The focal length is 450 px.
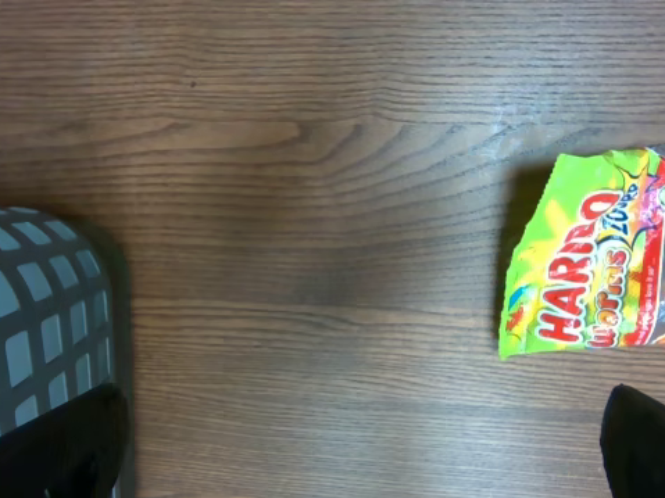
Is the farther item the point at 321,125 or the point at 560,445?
the point at 560,445

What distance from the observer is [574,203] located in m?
0.24

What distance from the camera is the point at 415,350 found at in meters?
0.31

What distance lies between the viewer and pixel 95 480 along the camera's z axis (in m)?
0.09

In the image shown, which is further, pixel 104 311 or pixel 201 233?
pixel 201 233

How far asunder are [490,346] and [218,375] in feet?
0.64

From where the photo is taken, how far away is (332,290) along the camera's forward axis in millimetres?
310

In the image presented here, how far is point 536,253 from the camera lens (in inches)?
10.32

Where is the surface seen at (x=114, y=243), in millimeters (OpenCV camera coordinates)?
(-153, -4, 326)

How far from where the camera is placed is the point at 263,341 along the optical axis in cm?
32.5

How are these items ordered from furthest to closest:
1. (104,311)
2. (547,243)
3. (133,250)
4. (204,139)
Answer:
(133,250), (204,139), (104,311), (547,243)

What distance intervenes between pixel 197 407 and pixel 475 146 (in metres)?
0.27

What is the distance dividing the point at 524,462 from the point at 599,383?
0.259ft

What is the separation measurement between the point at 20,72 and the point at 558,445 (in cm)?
45.1

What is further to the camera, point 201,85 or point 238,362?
point 238,362

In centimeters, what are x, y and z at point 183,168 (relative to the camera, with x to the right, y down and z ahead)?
(-9.9, -5.4, 30.8)

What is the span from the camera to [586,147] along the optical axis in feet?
0.88

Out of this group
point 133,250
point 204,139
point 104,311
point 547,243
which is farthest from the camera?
point 133,250

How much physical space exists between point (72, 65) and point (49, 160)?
0.217 ft

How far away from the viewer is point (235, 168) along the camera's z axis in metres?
0.30

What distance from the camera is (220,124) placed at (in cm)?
29.8

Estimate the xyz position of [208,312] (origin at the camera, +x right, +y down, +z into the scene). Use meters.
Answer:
(-0.088, 0.046, 0.327)
